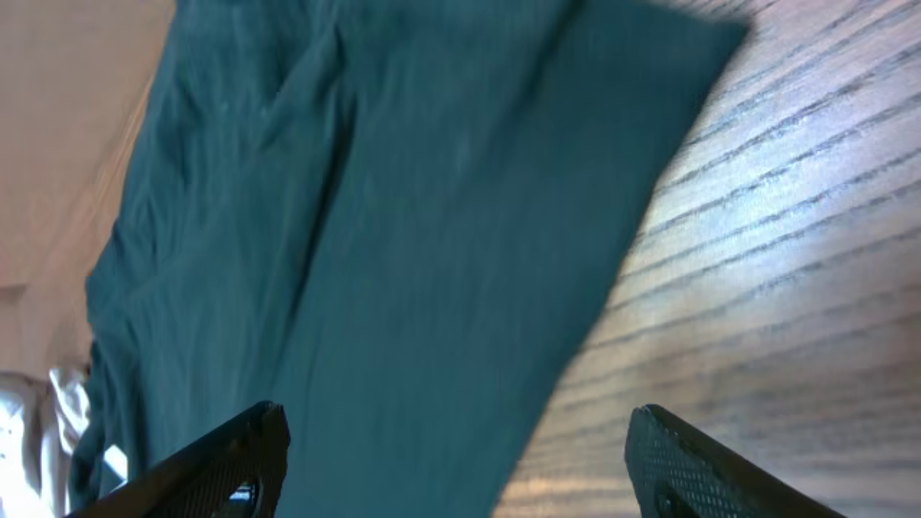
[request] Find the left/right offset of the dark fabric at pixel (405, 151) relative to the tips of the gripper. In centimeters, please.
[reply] left 2.6 centimeters
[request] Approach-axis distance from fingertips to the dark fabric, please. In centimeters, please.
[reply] 15.5 centimeters
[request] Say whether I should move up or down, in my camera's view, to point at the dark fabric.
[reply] up
